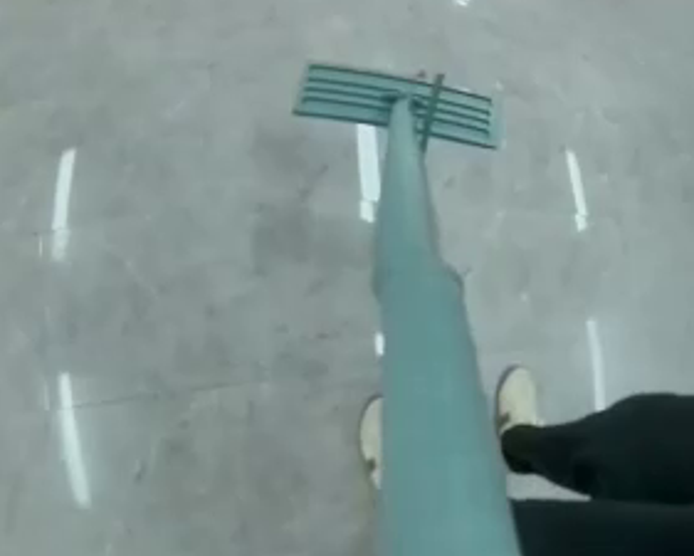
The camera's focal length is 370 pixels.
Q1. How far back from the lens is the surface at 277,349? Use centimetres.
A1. Roughly 75.1 centimetres

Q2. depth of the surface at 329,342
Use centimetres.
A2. Roughly 77.0 centimetres

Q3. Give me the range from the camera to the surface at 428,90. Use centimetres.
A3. Roughly 61.4 centimetres

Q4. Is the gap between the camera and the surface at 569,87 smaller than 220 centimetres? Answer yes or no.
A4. Yes

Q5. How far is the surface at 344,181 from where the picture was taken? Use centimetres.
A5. Roughly 86.6 centimetres

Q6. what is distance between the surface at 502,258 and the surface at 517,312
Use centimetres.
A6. Roughly 14.1 centimetres

